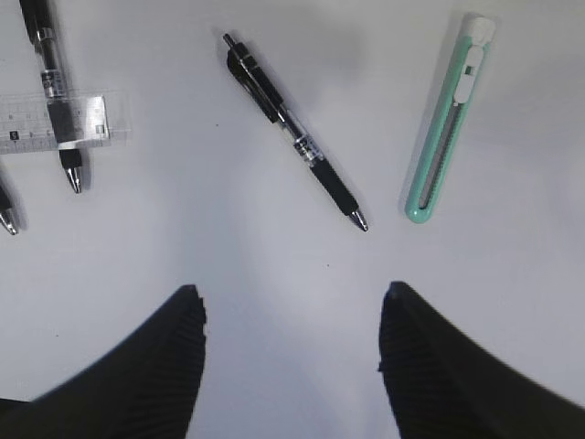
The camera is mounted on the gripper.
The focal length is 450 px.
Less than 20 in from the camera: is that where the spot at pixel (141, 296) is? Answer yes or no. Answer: yes
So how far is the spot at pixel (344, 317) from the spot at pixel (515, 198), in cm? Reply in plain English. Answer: The 3D distance between the spot at pixel (344, 317) and the spot at pixel (515, 198) comes to 13.6 cm.
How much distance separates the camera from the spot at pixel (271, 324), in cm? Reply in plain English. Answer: The spot at pixel (271, 324) has a depth from the camera of 30.2 cm.
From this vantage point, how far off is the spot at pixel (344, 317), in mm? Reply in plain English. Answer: From where the picture was taken, the spot at pixel (344, 317) is about 303 mm away.
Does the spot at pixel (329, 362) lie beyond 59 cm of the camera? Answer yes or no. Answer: no
